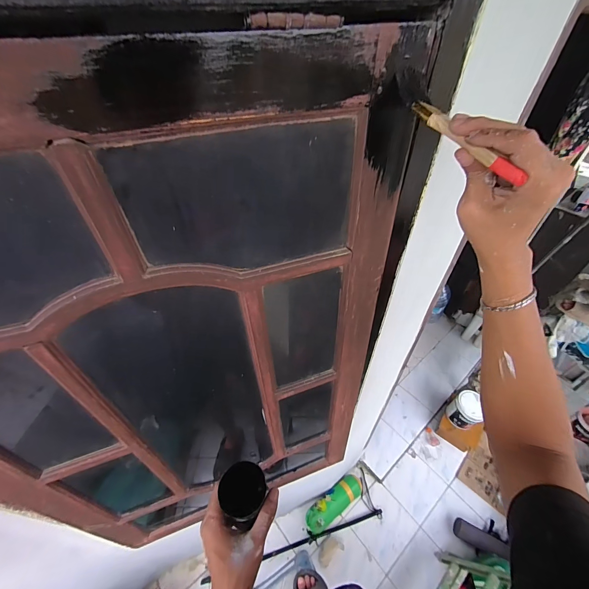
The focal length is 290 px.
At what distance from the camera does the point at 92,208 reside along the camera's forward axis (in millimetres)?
275

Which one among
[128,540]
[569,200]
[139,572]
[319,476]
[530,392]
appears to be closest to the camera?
[530,392]

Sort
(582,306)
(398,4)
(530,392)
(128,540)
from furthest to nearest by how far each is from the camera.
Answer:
1. (582,306)
2. (128,540)
3. (530,392)
4. (398,4)

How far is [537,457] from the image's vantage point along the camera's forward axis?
0.977ft

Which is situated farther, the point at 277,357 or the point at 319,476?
the point at 277,357

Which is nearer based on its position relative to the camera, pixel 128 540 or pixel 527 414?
pixel 527 414

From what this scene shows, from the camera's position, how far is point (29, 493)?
1.706 feet

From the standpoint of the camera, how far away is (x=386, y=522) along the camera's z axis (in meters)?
1.53

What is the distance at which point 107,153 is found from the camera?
0.851 ft

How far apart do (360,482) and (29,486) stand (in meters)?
1.61

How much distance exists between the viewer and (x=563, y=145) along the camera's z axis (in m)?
0.90

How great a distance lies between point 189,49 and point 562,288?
2.20 m

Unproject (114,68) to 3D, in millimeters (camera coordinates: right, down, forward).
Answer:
(-139, -175, 225)

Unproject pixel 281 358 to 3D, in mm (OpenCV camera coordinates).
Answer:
(-91, 467, 2101)

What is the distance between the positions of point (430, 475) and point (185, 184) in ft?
6.66

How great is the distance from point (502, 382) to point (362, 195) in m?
0.27

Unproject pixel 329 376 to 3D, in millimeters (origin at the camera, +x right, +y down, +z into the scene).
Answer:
(76, 176, 626)

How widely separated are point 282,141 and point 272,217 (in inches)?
3.32

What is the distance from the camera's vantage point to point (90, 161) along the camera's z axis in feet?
0.84

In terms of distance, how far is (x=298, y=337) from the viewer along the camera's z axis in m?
2.06

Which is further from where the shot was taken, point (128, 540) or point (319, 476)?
point (319, 476)

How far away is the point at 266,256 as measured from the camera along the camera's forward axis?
0.39m

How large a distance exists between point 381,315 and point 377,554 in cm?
149.8
